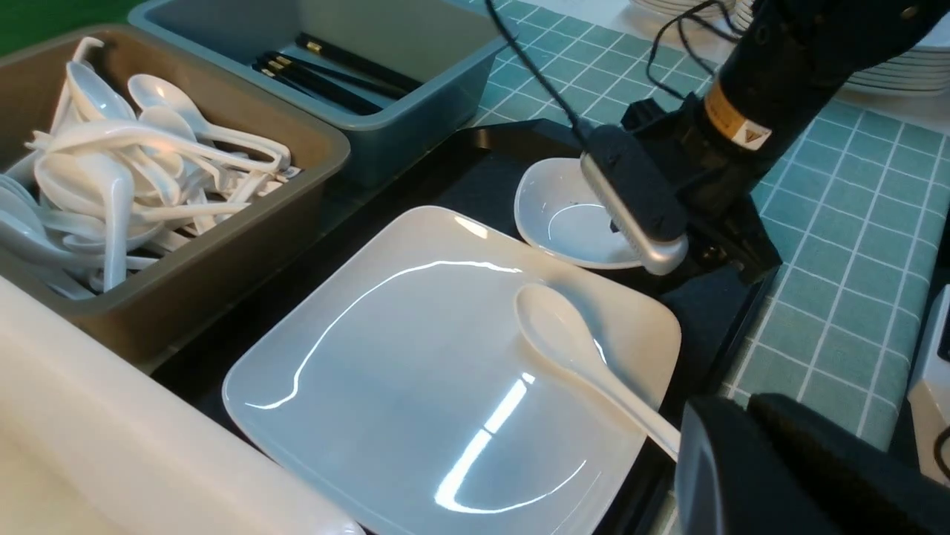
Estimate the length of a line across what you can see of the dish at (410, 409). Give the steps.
Actual size ≈ 24.0 cm
Edges: (287, 316), (630, 466)
Size in the image = sqrt((630 - 287)^2 + (466 - 316)^2) = 374 px
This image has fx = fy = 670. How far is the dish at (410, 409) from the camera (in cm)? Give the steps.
Depth = focal length * actual size / size in the image = 670 * 24.0 / 374 = 43.0 cm
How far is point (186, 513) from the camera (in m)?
0.273
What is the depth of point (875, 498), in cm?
8.5
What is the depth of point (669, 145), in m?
0.386
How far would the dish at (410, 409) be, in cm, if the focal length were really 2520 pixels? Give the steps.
Depth = focal length * actual size / size in the image = 2520 * 24.0 / 374 = 161.7 cm
